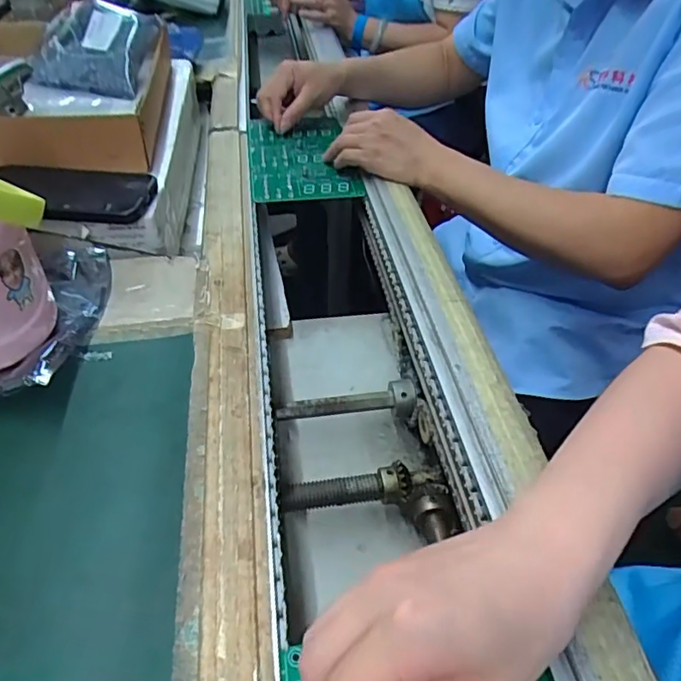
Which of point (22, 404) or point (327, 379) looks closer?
point (22, 404)

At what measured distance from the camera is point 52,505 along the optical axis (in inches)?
12.51

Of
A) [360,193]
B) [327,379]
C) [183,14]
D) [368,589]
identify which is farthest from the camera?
[183,14]

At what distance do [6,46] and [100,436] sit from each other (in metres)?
0.659

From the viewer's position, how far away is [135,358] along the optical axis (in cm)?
40.8

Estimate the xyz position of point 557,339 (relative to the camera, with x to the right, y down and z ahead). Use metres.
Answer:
(0.261, -0.001, 0.669)

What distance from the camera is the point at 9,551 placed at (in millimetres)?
298

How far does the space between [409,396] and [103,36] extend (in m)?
0.595

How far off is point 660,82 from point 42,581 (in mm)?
574

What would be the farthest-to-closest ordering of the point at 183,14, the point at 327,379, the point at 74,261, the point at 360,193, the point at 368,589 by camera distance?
the point at 183,14, the point at 360,193, the point at 327,379, the point at 74,261, the point at 368,589

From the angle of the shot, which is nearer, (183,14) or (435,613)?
(435,613)

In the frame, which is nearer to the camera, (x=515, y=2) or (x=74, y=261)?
(x=74, y=261)

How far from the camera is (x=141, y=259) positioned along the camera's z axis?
1.586 ft

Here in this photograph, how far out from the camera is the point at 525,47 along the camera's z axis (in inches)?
25.12

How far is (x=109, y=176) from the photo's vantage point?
1.685ft

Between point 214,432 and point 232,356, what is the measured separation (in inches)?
2.78

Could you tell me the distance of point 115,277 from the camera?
46.7 centimetres

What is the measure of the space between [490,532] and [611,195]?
37.2cm

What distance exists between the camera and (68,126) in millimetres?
501

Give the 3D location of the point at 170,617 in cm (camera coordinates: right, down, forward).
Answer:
(-8.3, 13.5, 27.2)

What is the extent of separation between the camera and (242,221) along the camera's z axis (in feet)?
1.794

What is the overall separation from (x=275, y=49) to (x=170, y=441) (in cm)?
129.3

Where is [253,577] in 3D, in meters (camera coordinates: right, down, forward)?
(-0.045, 0.124, 0.292)
